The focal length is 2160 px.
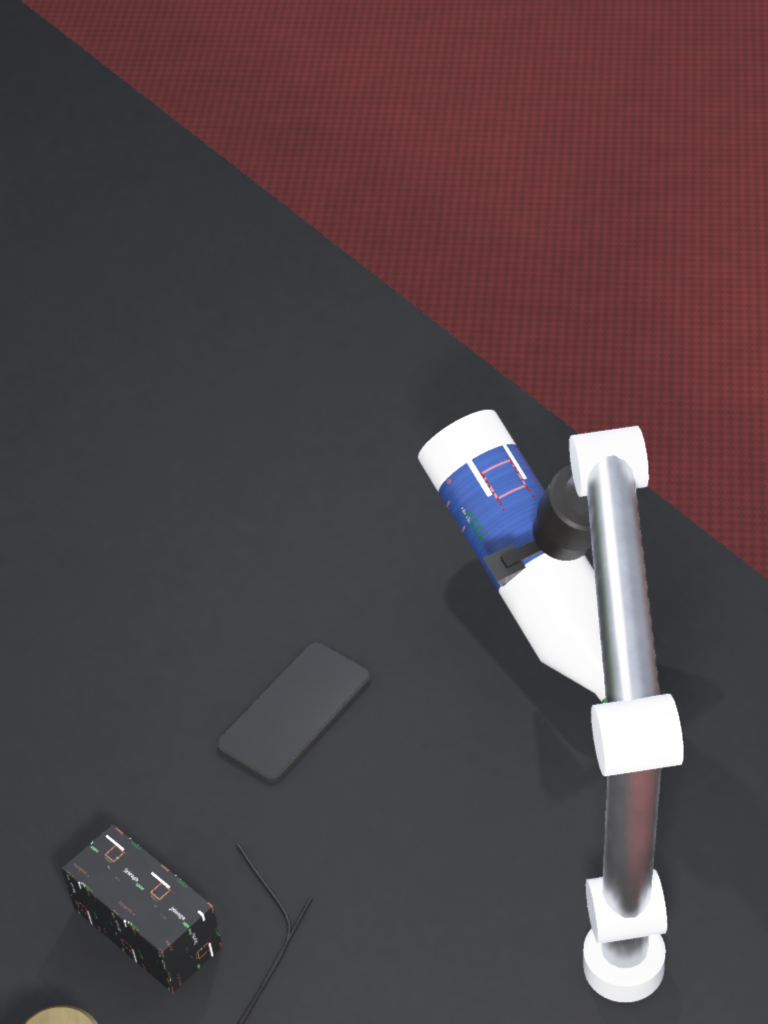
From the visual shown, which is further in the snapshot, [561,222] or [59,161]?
[561,222]

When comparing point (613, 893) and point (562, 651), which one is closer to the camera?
point (613, 893)

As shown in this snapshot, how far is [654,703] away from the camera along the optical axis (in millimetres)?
1590

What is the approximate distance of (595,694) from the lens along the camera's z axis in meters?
2.084

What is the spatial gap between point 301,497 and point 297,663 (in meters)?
0.229

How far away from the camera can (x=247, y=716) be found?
6.835ft

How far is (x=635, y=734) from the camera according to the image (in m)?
1.577

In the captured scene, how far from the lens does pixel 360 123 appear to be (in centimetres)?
390.4

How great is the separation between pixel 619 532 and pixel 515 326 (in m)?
1.800

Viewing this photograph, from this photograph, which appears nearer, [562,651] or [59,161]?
[562,651]

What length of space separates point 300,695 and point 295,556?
0.612ft

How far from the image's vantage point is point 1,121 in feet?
9.036

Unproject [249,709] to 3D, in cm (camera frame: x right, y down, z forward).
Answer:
(-13.0, 19.1, 208.9)

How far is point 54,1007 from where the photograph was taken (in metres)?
1.770

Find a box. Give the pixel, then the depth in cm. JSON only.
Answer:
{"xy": [143, 907], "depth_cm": 187.5}

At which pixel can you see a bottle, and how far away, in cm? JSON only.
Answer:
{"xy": [506, 518], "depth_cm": 203.5}

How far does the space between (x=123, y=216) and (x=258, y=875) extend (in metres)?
0.964

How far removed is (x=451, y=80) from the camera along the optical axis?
397.2 cm

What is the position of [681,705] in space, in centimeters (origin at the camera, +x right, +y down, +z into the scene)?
(28.4, 18.5, 206.9)
